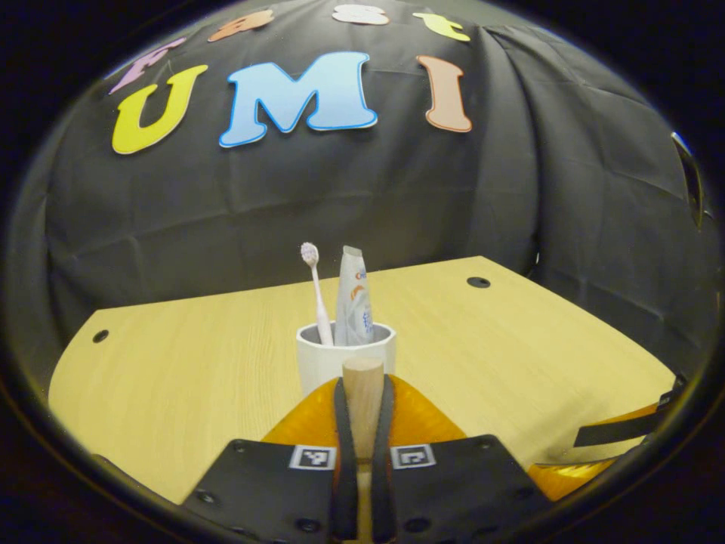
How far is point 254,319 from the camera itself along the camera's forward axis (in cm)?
41.6

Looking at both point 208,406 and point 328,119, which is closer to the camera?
point 208,406

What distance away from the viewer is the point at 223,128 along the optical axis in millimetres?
426

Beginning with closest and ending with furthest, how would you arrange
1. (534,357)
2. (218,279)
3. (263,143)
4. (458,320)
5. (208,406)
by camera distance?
(208,406) → (534,357) → (458,320) → (263,143) → (218,279)

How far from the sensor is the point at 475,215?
651 millimetres

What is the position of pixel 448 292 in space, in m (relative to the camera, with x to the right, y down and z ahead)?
(0.176, 0.046, 0.472)

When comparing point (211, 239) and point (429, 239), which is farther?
point (429, 239)

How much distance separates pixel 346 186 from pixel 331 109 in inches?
9.22

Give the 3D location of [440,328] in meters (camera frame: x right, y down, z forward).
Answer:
(0.125, 0.101, 0.361)

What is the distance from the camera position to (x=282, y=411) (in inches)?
9.09

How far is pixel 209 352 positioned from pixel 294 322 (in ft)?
0.540

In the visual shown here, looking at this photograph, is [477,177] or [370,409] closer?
[370,409]

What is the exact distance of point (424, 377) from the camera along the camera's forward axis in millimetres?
266

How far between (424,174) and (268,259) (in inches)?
18.51

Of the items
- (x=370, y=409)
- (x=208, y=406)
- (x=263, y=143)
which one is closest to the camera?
(x=370, y=409)

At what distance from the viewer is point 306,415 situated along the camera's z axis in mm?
88

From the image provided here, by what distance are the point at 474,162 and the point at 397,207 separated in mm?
302

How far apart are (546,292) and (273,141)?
2.446ft

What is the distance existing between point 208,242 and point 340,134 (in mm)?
442

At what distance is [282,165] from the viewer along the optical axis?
0.497 metres

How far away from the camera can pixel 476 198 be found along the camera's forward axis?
0.631 meters

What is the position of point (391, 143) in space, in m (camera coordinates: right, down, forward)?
(0.073, -0.357, 0.515)

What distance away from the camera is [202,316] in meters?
0.422
